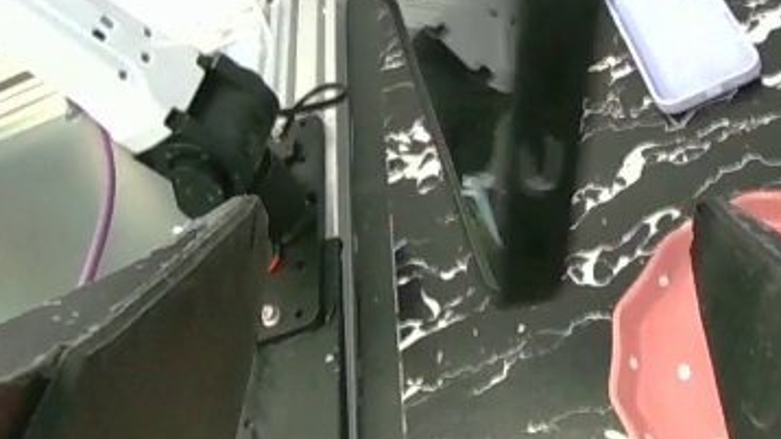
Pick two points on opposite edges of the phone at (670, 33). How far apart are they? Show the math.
True size ≈ 7.8 cm
Edges: (630, 54), (728, 5)
Size in the image = √((728 − 630)² + (54 − 5)²) = 110 px
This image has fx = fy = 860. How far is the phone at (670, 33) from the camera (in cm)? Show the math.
Distance from the camera = focal length × true size / size in the image = 860 × 7.8 / 110 = 61.0 cm
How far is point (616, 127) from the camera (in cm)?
59.1
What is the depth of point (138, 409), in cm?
9.2
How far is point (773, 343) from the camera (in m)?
0.11
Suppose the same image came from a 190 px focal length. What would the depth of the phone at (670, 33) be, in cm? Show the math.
Distance from the camera = focal length × true size / size in the image = 190 × 7.8 / 110 = 13.5 cm
